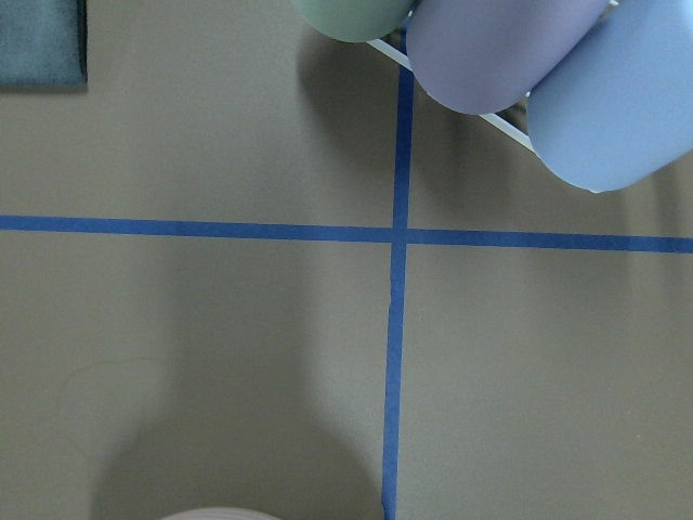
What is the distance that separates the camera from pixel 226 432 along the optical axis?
1.112 ft

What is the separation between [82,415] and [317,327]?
0.172 m

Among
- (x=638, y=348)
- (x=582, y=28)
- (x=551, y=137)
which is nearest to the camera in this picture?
(x=582, y=28)

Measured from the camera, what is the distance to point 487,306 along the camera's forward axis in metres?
0.332

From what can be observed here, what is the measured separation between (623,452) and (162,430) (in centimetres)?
30.8

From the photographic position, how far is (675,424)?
0.329 meters

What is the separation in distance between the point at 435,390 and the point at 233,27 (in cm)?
27.8

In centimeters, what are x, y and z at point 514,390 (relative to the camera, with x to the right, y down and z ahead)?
(11.1, 8.8, 33.2)

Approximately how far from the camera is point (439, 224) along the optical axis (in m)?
0.333

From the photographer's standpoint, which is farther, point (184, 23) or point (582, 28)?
point (184, 23)

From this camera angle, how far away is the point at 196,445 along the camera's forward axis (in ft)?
1.114

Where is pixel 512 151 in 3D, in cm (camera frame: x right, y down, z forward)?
(10.9, -7.1, 33.0)

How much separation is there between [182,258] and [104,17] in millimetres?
172

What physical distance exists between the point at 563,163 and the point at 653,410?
19.0cm

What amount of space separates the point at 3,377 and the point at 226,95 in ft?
0.810

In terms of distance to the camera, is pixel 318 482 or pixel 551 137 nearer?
pixel 551 137

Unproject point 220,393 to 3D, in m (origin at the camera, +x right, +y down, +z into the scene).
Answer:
(-0.086, 0.092, 0.339)

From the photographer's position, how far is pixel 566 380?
1.086 ft

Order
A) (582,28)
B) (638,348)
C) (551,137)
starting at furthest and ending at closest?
(638,348) → (551,137) → (582,28)

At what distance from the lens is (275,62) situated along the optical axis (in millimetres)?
335

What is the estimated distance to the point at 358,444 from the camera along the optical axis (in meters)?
0.336

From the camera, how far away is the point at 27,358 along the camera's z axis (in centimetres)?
34.3

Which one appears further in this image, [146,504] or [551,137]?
[146,504]
